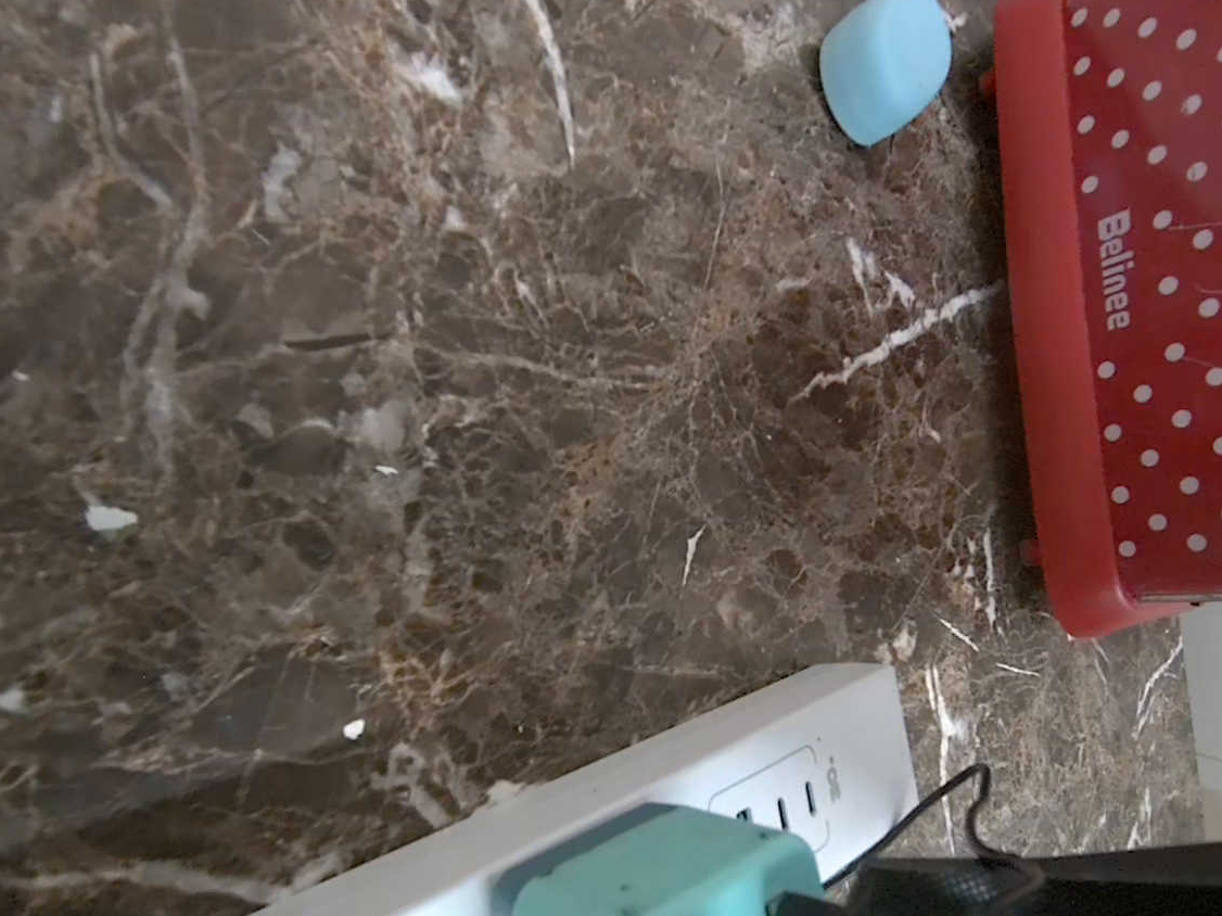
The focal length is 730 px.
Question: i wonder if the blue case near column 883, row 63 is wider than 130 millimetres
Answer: No.

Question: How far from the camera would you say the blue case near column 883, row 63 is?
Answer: Maybe 251 millimetres.

